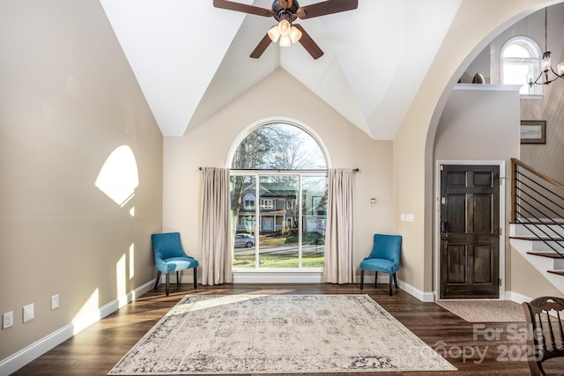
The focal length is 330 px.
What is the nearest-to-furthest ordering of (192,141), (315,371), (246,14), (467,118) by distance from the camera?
(315,371)
(246,14)
(467,118)
(192,141)

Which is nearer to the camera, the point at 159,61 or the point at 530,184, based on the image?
the point at 159,61

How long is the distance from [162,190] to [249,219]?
64.2 inches

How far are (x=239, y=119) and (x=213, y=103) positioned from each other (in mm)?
581

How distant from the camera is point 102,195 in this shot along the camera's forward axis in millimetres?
3932

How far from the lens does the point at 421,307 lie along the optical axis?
4434 millimetres

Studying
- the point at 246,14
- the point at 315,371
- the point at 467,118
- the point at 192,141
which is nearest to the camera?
the point at 315,371

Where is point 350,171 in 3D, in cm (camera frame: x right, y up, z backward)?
(122, 30, -589)

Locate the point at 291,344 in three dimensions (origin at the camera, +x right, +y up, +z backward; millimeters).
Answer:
(89, -1514, -3174)

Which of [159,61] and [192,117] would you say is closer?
[159,61]

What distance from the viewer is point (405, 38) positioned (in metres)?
4.18

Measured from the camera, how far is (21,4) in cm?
273

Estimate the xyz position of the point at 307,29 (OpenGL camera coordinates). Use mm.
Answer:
(374, 2282, -4730)

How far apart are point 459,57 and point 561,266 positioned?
2699 mm

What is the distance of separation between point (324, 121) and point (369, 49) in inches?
68.5

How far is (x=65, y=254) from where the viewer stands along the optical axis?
3289mm

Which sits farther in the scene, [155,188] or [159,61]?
[155,188]

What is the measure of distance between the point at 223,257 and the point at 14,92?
3832 millimetres

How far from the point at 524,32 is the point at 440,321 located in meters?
5.78

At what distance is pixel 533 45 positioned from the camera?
245 inches

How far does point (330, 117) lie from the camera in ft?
19.7

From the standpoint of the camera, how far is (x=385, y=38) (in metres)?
4.22

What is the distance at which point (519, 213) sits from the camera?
4.83 m
